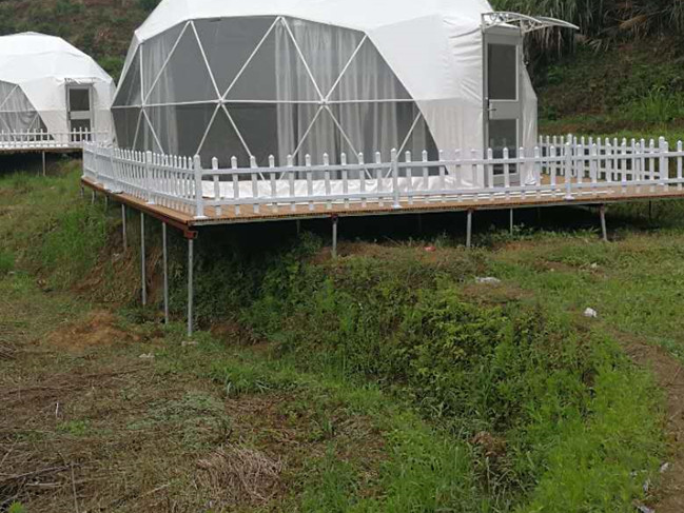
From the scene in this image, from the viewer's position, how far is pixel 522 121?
43.5 ft

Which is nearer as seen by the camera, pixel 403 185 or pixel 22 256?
pixel 403 185

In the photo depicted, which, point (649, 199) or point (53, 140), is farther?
point (53, 140)

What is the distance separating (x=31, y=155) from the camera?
26.0 m

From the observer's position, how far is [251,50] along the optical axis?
12161 mm

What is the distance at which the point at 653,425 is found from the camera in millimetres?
5228

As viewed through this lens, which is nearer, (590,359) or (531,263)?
(590,359)

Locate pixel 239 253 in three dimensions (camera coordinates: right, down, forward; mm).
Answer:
(-1296, -51, 11009)

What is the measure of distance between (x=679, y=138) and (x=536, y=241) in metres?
5.22

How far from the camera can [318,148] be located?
39.7 ft

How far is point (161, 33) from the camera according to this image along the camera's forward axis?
13399 mm

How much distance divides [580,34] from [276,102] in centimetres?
868

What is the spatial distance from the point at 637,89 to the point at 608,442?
13158mm

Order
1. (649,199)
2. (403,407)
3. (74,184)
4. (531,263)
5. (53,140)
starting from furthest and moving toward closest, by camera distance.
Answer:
(53,140)
(74,184)
(649,199)
(531,263)
(403,407)

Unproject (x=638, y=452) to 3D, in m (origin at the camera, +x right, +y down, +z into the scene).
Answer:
(1.64, 1.07, 4.92)

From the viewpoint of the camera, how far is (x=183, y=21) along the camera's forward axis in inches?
505

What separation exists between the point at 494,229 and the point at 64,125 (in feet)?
62.8

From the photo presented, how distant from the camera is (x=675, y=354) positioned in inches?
253

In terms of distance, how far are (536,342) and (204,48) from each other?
759 centimetres

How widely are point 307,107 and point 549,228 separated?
147 inches

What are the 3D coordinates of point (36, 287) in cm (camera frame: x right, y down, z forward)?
(-483, 47, 1376)

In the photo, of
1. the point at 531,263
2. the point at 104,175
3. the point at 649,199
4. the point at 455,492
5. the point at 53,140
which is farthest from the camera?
the point at 53,140

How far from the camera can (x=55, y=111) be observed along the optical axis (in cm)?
2671
